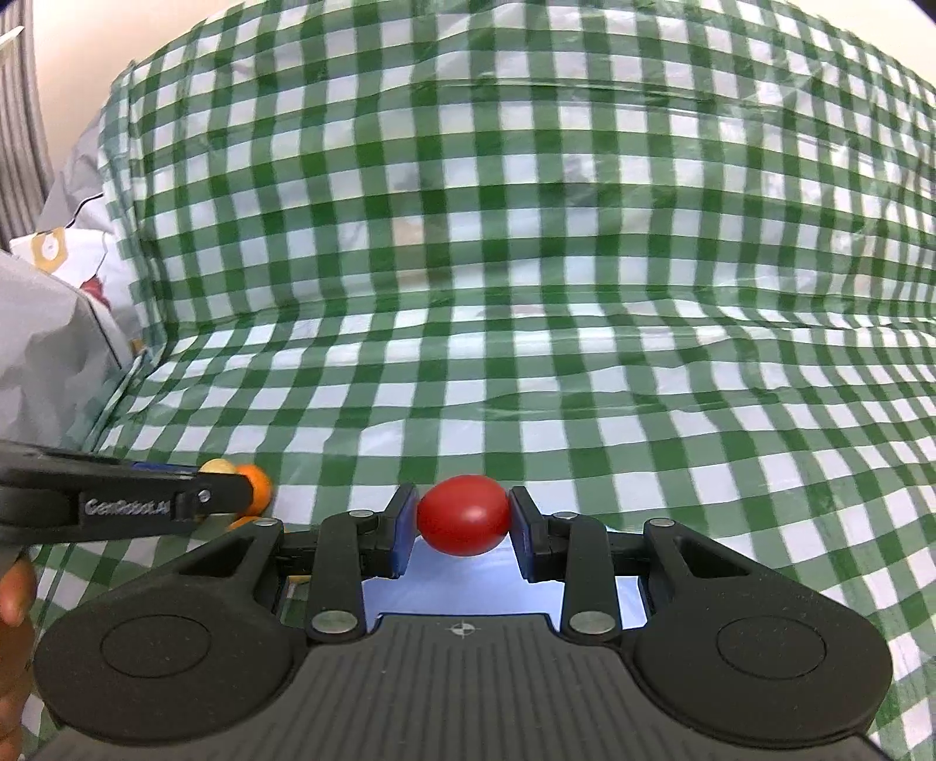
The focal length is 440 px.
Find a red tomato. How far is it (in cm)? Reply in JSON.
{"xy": [463, 516], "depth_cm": 12.8}
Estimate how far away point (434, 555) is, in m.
0.247
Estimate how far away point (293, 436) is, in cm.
34.5
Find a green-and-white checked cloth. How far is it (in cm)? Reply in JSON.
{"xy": [615, 257], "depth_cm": 45.3}
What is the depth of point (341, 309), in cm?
48.7
